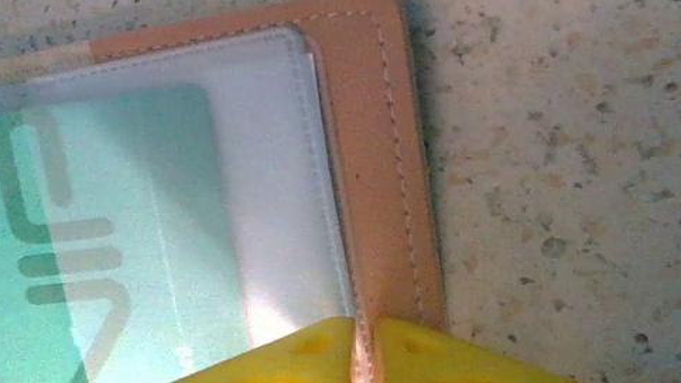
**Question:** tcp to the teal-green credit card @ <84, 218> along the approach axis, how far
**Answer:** 15 mm

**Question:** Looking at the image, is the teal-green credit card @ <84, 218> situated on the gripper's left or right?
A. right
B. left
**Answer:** B

